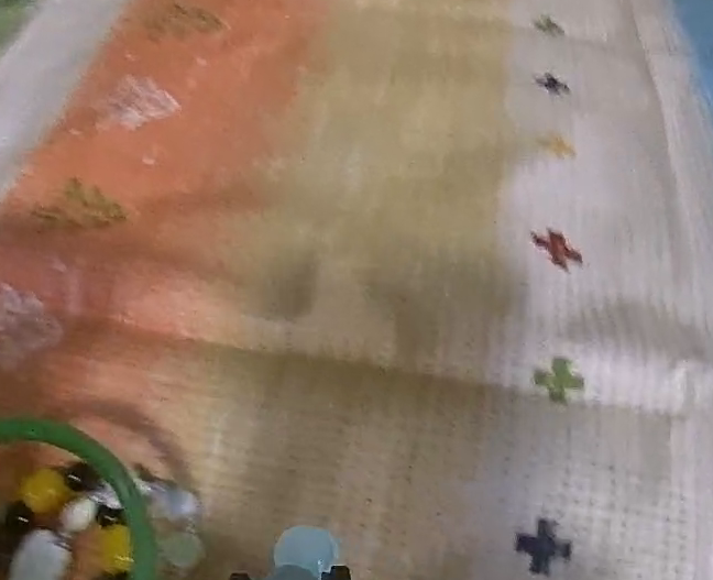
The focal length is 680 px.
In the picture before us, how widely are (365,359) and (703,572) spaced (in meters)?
0.125

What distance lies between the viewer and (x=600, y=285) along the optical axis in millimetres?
234

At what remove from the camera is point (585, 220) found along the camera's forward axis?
25.3cm

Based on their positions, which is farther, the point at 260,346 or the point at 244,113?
the point at 244,113

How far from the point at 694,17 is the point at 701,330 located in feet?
0.854

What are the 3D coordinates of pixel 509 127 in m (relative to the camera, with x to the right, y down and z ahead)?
(0.067, -0.073, 0.287)

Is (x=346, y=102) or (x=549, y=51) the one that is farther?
(x=549, y=51)

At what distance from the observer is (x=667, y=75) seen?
324 mm

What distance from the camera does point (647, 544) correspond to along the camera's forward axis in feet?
0.575

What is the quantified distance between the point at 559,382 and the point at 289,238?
108mm

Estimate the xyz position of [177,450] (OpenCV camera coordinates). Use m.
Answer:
(-0.055, 0.048, 0.198)

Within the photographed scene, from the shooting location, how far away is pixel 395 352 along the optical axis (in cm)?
21.6

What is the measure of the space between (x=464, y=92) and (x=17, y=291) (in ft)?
0.686

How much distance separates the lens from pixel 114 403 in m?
0.207

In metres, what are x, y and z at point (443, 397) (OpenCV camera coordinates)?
(0.027, 0.033, 0.206)

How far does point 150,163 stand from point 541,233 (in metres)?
0.161

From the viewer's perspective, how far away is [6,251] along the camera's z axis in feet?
0.810

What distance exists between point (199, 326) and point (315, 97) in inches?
5.13

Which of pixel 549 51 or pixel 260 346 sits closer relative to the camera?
pixel 260 346

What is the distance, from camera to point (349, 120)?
28.9 centimetres

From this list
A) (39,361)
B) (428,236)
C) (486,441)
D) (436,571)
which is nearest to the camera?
(436,571)

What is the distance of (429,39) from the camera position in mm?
331

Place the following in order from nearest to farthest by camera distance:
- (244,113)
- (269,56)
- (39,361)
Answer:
(39,361), (244,113), (269,56)
